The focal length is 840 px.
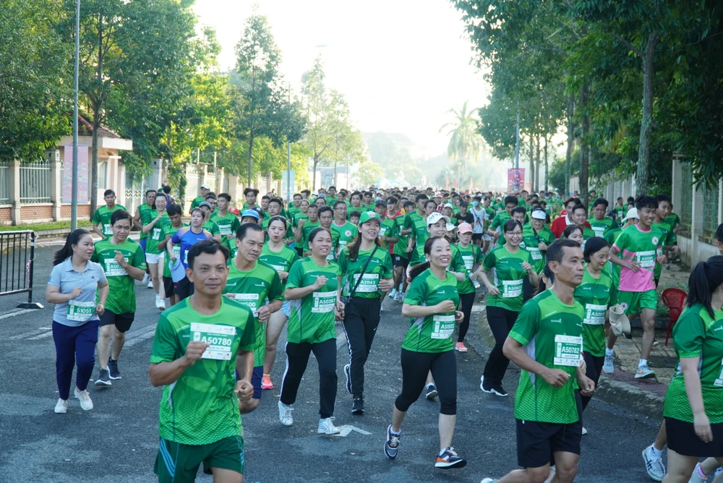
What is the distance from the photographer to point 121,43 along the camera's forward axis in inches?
1201

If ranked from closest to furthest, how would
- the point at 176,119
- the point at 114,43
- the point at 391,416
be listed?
the point at 391,416 < the point at 114,43 < the point at 176,119

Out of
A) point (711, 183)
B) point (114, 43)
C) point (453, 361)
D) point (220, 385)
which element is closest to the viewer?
point (220, 385)

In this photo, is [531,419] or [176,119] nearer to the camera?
[531,419]

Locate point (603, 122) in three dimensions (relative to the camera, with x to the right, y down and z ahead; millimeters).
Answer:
(4699, -2311, 16250)

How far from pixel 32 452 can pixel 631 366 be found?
652 cm

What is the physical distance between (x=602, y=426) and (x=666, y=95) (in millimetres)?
7624

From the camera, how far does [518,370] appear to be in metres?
10.3

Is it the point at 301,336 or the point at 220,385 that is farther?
the point at 301,336

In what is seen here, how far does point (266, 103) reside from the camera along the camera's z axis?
44.9 m

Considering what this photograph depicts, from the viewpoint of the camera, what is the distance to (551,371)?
4688 mm

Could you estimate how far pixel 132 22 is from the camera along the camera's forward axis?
1187 inches

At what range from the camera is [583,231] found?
10.7 m

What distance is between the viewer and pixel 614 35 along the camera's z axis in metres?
13.6

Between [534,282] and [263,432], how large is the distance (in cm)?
346

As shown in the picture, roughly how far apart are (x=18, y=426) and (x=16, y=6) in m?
18.5

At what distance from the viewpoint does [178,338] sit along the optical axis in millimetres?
4203

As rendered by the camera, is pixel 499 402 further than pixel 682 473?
Yes

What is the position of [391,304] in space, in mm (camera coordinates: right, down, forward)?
(548, 1143, 15281)

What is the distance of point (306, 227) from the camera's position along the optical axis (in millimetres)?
13953

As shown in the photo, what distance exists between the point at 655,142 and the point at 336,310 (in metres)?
16.3

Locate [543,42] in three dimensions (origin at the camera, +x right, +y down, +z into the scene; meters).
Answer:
(5.09, -5.57, 23.39)

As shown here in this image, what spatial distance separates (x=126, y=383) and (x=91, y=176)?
31804 millimetres
